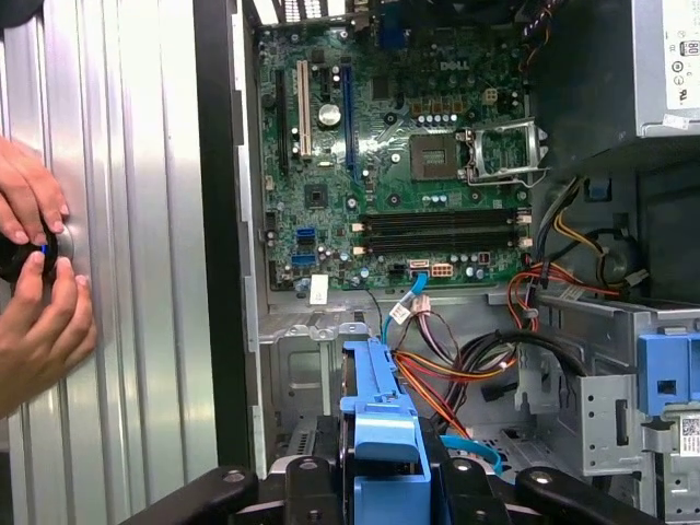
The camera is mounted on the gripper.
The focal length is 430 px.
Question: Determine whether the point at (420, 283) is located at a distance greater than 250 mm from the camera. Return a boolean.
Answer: True

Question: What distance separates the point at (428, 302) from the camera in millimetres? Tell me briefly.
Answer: Close to 402 mm.

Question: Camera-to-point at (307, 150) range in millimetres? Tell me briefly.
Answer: Approximately 385 mm.

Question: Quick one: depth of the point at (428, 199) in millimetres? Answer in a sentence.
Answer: It's 399 mm away.

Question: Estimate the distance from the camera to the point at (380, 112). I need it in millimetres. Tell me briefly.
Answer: Looks like 398 mm.

